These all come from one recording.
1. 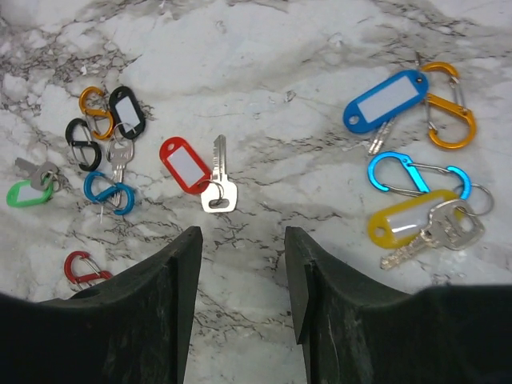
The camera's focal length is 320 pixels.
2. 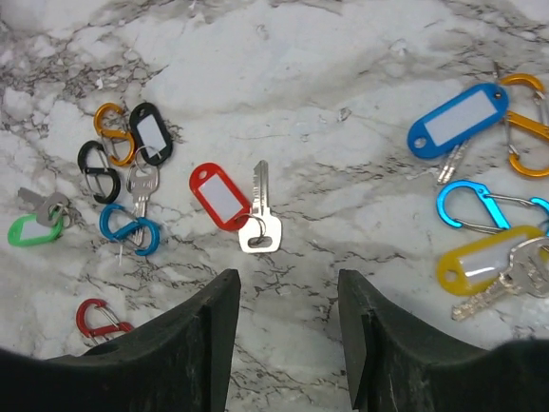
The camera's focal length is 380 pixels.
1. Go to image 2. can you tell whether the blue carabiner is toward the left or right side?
left
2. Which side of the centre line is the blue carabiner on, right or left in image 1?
left
